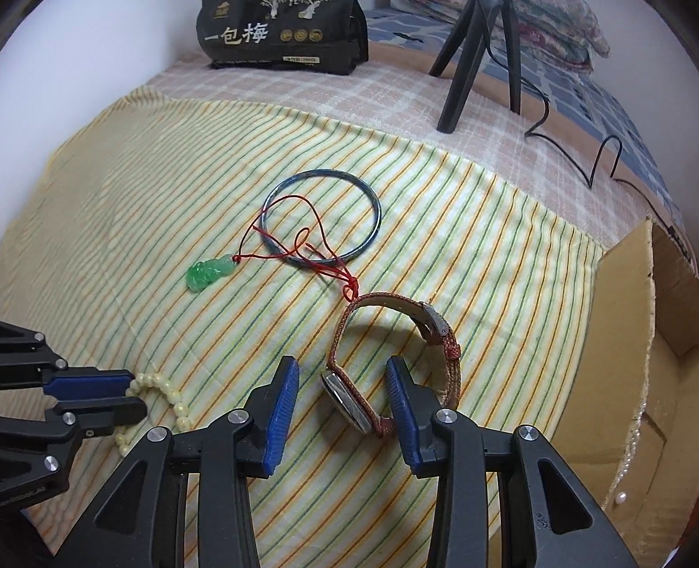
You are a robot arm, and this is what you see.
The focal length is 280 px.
Is the camera more than 14 cm away from point (247, 429)?
[a] Yes
[b] No

b

distance from camera to point (462, 97)?
[a] 31.9 cm
[b] 11.5 cm
[c] 19.1 cm
[d] 53.1 cm

c

Is point (407, 396) or is point (524, 204) the farther one from the camera?
[a] point (524, 204)
[b] point (407, 396)

a

Any idea how far point (247, 429) is from point (524, 204)?
[a] 11.4 cm
[b] 20.3 cm

b

Check: point (314, 482) nearer than 5.8 cm to camera?
[a] Yes
[b] No

b

